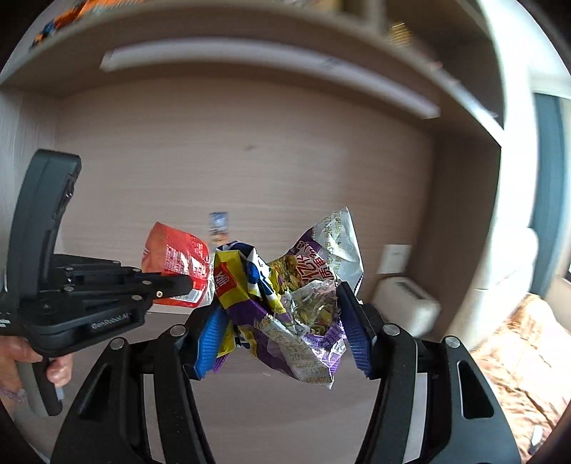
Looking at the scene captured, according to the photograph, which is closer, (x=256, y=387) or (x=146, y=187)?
(x=256, y=387)

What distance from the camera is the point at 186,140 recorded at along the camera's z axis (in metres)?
0.339

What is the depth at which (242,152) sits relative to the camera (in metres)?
0.375

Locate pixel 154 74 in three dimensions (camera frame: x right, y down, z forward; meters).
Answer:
(-0.213, -0.263, 0.239)

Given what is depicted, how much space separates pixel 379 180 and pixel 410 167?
0.366 ft

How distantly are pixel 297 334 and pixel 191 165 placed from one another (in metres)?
0.358

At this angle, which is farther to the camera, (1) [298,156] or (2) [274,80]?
(1) [298,156]

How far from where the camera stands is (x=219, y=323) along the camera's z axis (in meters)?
0.096

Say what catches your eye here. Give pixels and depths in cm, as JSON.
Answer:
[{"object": "red-labelled bottle", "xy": [176, 262], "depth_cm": 17.2}, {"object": "wall plate", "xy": [394, 257], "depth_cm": 55.2}, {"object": "shelf", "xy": [271, 67], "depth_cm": 24.7}]

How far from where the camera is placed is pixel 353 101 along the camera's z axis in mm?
360

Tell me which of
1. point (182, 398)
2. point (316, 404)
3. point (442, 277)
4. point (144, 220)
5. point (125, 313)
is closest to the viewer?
point (182, 398)

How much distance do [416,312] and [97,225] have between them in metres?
0.738

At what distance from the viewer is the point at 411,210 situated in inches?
20.37

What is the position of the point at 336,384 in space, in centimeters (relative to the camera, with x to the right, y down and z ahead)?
(9.1, 26.4, 31.6)

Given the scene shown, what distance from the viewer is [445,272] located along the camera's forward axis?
1.447 feet

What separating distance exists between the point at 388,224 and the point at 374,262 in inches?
4.20

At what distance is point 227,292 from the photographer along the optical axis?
9.8 cm

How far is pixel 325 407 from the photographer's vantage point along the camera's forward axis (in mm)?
267
